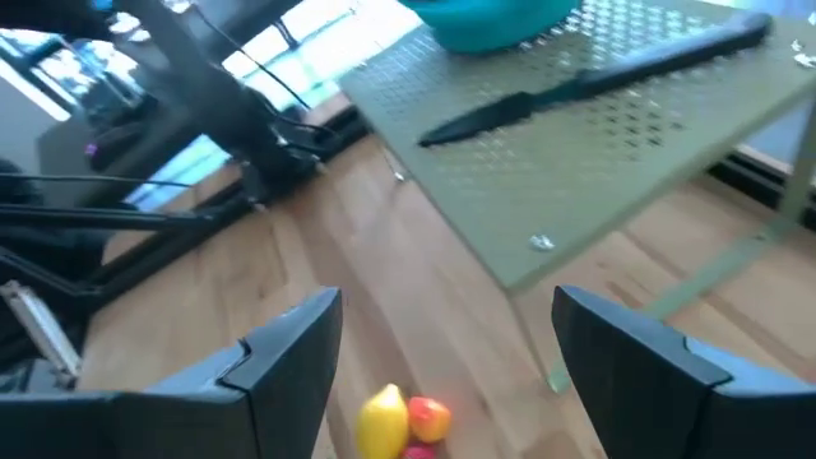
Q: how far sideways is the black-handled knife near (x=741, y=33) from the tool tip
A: Right 17.4 cm.
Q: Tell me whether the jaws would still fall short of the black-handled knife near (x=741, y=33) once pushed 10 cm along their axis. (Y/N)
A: Y.
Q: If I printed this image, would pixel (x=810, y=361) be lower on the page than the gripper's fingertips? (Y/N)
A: Y.
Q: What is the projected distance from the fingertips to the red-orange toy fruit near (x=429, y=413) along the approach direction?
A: ~14.3 cm.
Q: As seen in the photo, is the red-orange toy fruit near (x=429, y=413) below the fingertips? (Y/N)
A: Y.
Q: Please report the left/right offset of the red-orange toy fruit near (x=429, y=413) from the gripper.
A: Left 0.1 cm.
